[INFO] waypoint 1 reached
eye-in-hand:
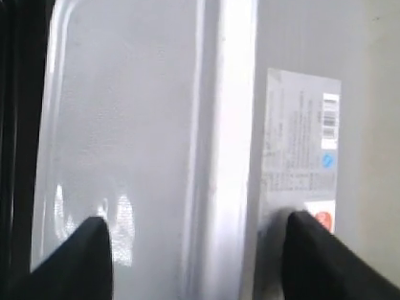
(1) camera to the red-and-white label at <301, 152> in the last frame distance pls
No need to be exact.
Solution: Roughly 13 centimeters
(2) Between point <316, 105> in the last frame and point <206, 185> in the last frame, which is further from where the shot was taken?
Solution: Point <316, 105> in the last frame
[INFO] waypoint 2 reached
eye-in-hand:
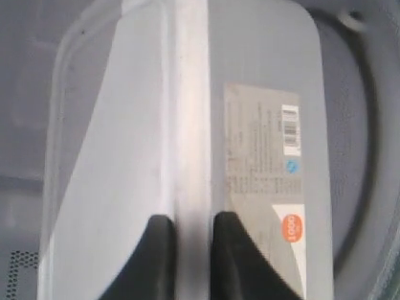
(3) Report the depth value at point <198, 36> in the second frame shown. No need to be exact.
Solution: Roughly 12 centimeters
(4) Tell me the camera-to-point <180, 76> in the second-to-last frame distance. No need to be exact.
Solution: Roughly 13 centimeters
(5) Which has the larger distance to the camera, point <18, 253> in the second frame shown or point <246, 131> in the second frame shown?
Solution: Point <18, 253> in the second frame shown
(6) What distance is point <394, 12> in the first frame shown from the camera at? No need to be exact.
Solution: Roughly 14 centimeters
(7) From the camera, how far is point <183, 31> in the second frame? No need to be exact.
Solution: Roughly 12 centimeters
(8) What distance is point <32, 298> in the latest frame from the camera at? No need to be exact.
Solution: Roughly 35 centimeters
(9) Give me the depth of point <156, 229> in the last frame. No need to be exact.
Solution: Roughly 11 centimeters
